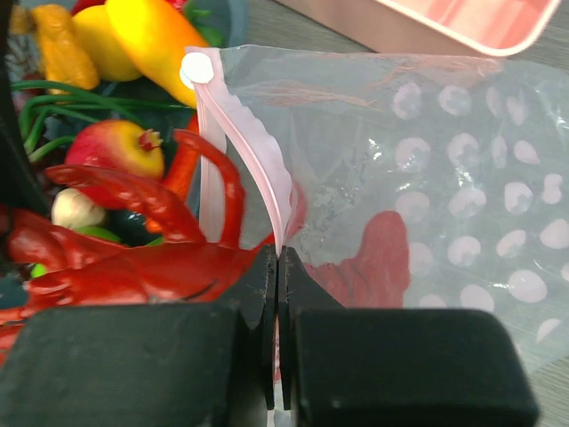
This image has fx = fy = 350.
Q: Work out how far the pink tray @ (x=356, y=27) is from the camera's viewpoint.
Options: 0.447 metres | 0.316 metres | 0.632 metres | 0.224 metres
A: 0.316 metres
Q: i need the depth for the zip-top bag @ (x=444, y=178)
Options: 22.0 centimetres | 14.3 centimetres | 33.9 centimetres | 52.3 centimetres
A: 33.9 centimetres
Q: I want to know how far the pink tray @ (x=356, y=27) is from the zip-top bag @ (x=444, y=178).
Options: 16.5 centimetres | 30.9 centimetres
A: 16.5 centimetres
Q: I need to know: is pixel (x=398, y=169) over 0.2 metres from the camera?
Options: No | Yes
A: Yes
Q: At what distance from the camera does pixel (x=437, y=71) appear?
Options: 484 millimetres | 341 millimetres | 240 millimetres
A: 341 millimetres
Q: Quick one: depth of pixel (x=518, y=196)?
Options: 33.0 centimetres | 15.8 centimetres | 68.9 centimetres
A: 33.0 centimetres
